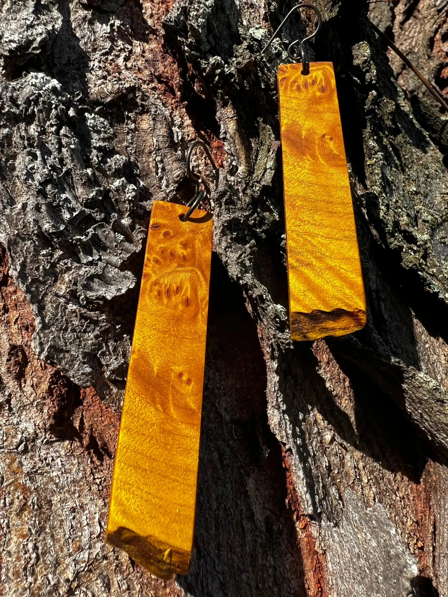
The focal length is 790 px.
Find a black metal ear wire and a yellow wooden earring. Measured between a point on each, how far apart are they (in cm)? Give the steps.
Black metal ear wire: at (196, 179), depth ≈ 16.9 cm
Yellow wooden earring: at (165, 392), depth ≈ 14.6 cm
Gap across the image ≈ 4.3 cm
Depth gap = 16.9 - 14.6 = 2.3 cm
Total distance = √(gap across the image² + depth gap²) = √(4.3² + 2.3²) = 4.9 cm
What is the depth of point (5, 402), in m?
0.152
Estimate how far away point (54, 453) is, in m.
0.151
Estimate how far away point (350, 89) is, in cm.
20.5
